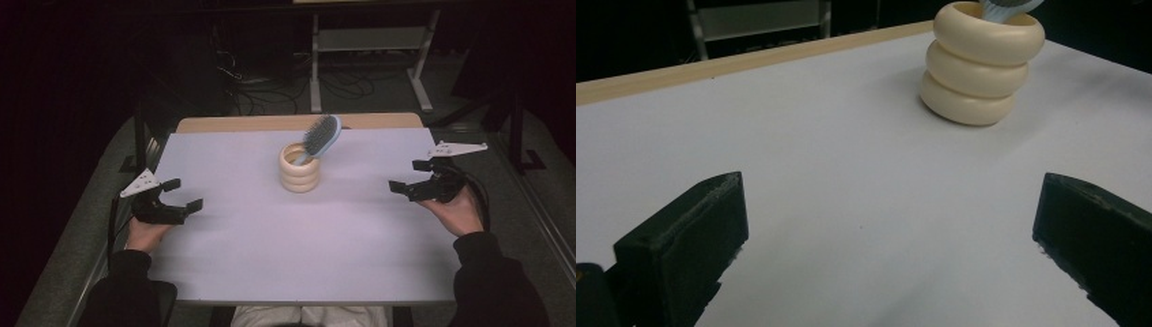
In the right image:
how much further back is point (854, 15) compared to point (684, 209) 230.0 centimeters
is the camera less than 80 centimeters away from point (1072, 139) Yes
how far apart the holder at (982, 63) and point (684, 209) 26.7 centimeters
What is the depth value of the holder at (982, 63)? 26.3 centimeters
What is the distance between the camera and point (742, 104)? 29.5 centimeters
